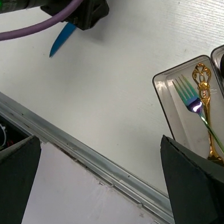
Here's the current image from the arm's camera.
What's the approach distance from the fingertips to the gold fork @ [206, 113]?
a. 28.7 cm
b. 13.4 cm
b. 13.4 cm
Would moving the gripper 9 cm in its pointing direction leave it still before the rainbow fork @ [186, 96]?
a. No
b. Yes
b. Yes
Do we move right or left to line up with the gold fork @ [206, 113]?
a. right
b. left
a. right
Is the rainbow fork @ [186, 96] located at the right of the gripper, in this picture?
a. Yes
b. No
a. Yes
